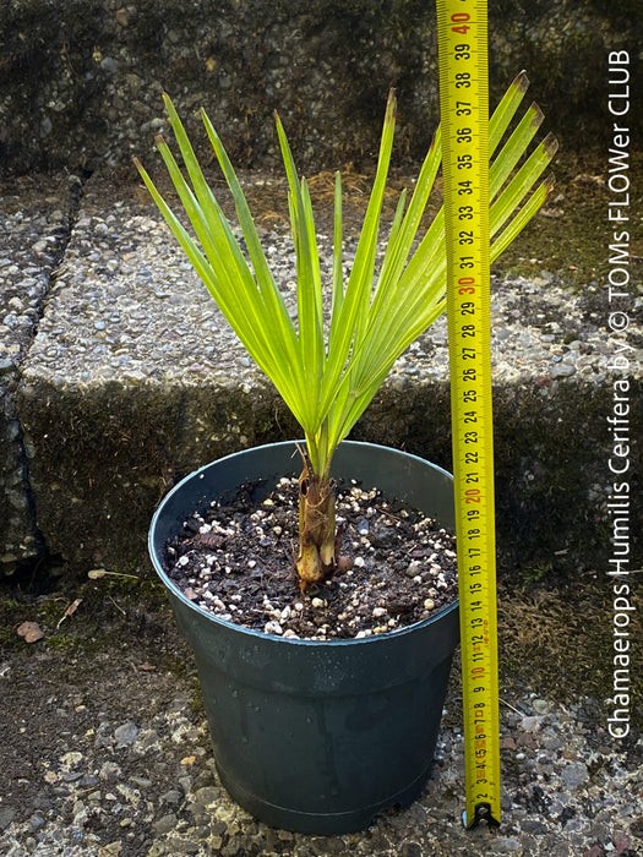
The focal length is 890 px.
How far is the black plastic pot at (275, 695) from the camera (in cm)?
47.3
